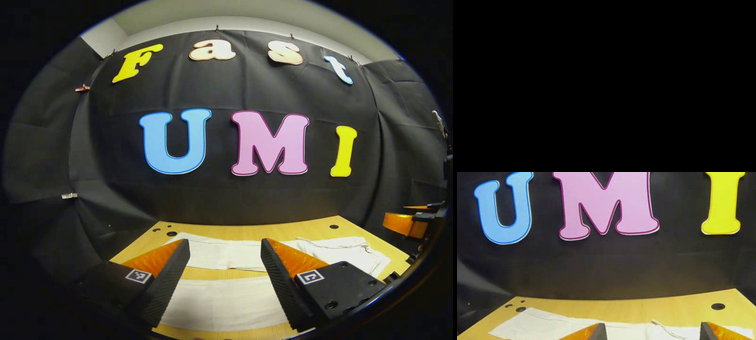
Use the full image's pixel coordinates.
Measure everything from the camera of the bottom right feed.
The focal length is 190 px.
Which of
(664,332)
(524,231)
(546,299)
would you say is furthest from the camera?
(546,299)

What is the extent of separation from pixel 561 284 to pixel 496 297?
0.41m

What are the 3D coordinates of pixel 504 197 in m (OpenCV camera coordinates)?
(-0.421, -0.245, 0.633)

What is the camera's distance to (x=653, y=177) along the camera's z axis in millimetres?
547

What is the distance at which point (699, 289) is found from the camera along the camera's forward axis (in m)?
0.72

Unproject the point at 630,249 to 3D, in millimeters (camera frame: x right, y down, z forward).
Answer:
(84, -26, 664)

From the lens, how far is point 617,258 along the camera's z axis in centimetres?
68.5

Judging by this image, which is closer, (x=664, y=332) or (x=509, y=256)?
(x=664, y=332)

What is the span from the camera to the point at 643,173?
1.774 feet

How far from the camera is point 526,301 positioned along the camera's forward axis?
2.711 feet

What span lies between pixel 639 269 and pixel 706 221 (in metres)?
0.33

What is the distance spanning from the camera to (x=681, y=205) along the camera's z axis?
57.5cm

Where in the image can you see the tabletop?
(627, 305)

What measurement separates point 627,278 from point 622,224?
241 mm

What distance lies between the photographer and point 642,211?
0.59 meters

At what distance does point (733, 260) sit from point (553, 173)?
80.3cm

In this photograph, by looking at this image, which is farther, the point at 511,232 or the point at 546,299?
the point at 546,299

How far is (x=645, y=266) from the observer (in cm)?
69.0
